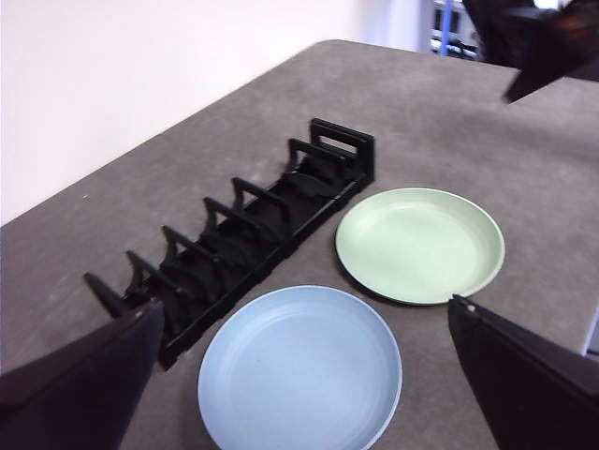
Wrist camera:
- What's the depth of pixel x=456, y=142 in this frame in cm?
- 70 cm
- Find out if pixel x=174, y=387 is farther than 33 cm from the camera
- yes
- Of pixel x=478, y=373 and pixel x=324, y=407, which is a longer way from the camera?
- pixel x=324, y=407
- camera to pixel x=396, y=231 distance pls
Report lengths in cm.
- 57 cm
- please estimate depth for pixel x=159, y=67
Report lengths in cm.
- 80 cm
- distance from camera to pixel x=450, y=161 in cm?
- 67 cm
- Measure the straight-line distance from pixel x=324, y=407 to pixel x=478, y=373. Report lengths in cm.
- 32 cm
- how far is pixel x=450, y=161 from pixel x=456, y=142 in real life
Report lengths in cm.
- 5 cm
